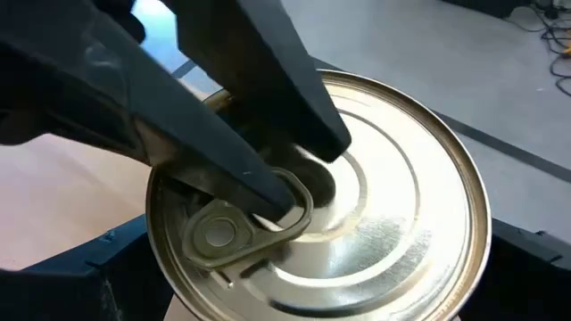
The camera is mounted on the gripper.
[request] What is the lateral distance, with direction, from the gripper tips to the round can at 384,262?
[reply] 13 millimetres to the right
